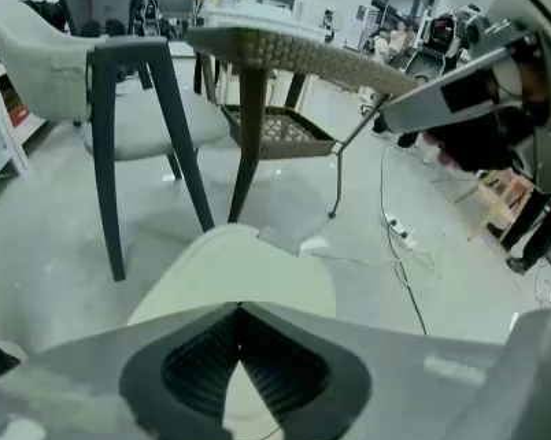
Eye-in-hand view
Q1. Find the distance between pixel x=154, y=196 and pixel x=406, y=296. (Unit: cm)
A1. about 114.0cm

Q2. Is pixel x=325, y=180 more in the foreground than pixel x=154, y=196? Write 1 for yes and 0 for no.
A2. 0

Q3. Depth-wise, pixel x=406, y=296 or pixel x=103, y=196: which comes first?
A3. pixel x=103, y=196

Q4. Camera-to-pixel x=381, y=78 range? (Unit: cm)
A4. about 46.4cm

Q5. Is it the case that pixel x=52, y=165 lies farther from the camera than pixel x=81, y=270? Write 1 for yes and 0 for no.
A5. 1

